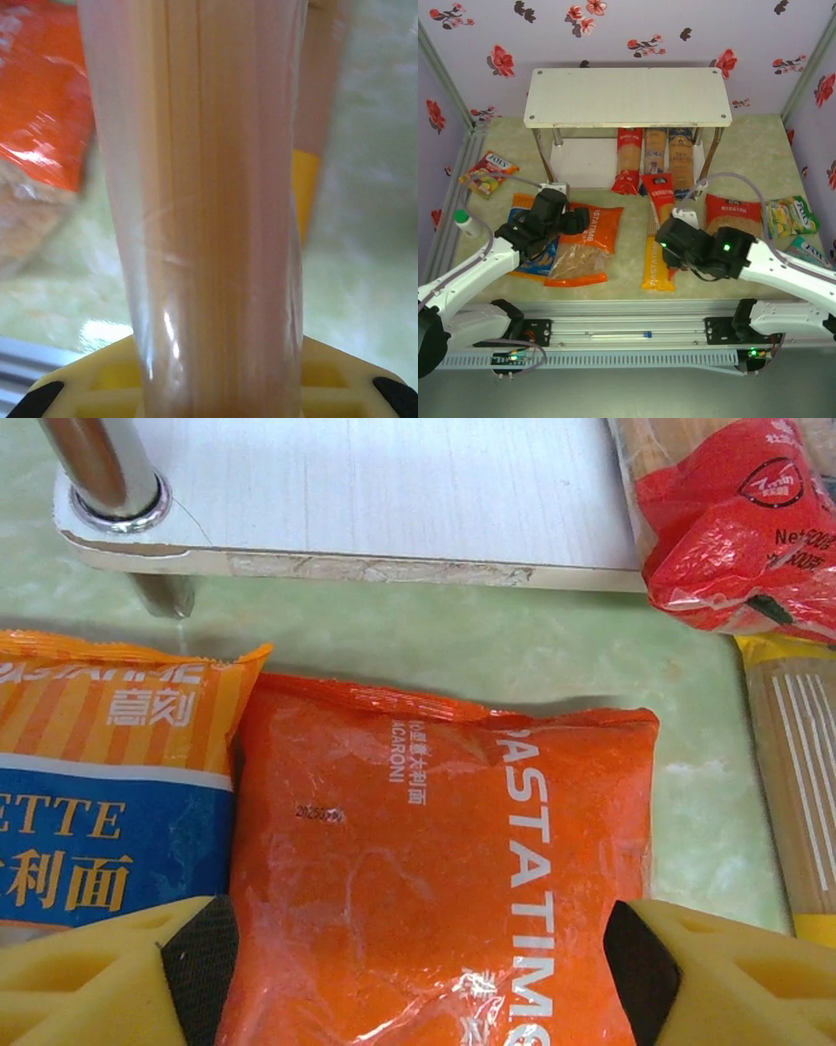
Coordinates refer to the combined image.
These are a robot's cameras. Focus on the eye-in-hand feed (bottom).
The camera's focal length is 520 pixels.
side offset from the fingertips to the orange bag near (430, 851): Right 2 mm
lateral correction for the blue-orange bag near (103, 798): Left
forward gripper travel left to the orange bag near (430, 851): 61 mm
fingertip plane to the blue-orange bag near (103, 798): 57 mm
